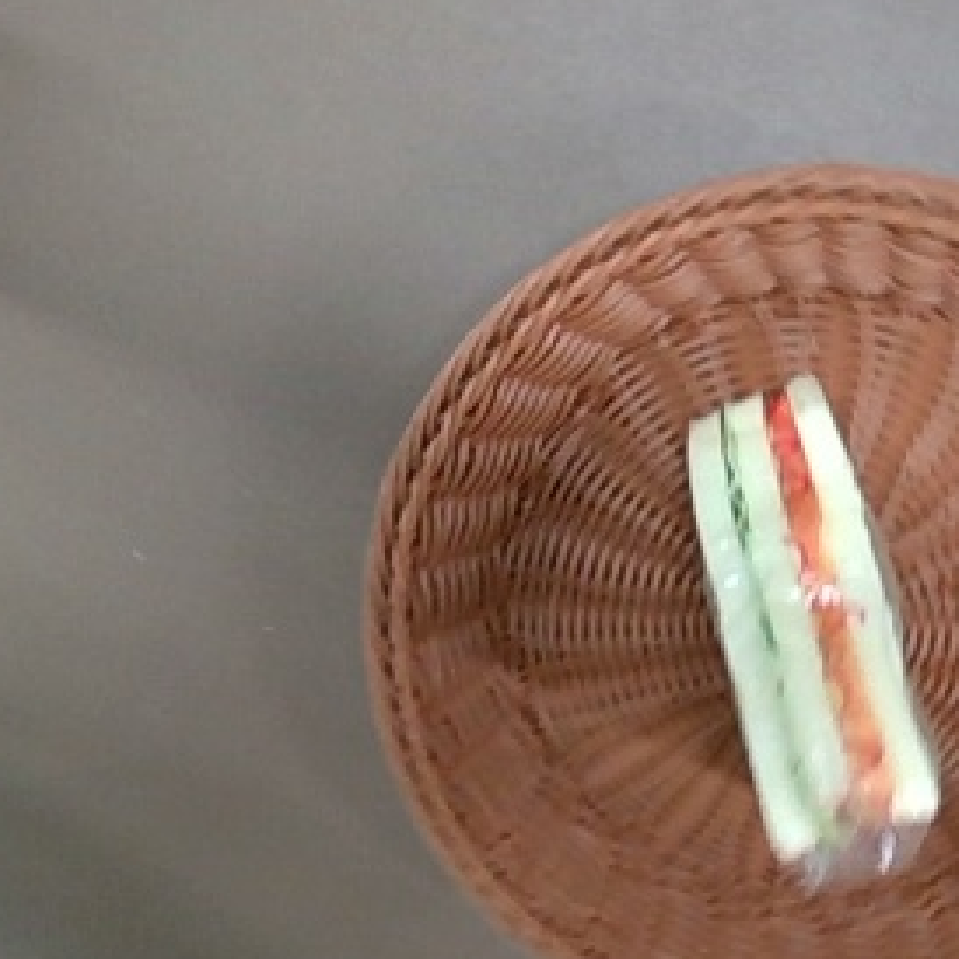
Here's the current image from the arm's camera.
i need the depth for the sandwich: The depth is 0.393m.
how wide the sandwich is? Around 0.051m across.
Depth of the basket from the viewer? The basket sits about 0.476m away.
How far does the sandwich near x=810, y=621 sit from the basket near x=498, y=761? I'd say 0.140m.
